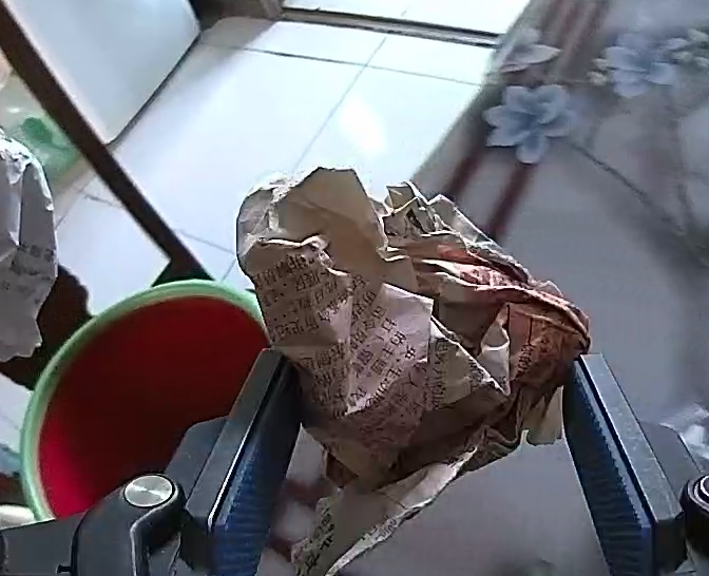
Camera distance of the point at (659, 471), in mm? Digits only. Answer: 84
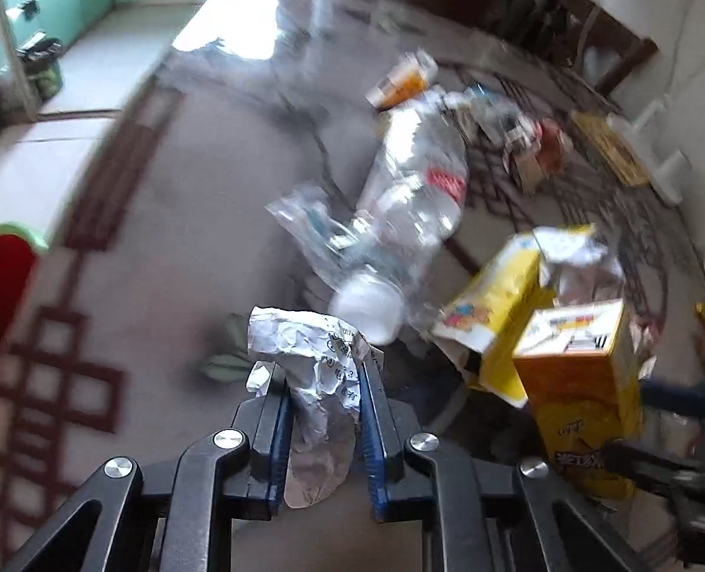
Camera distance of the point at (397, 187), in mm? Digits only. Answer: 200
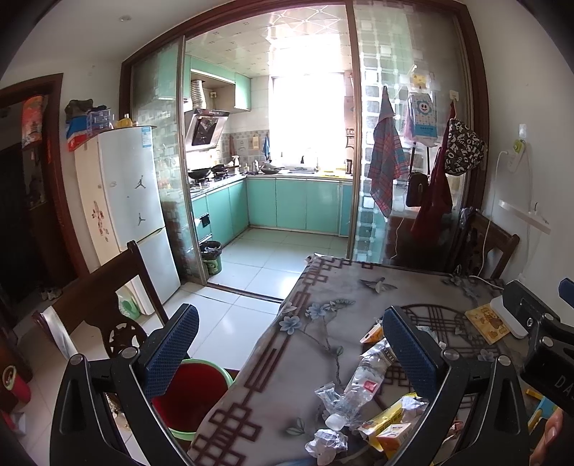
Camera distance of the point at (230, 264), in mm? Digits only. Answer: 2275
